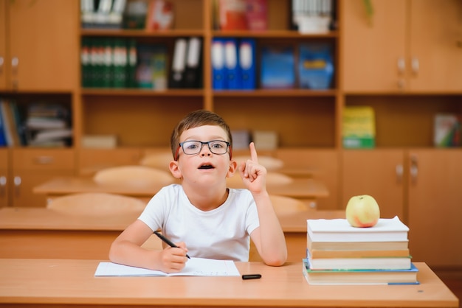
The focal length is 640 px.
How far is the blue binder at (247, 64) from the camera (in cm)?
484.8
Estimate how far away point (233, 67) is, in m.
4.83
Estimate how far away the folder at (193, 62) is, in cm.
484.8
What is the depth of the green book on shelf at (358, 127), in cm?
489.5
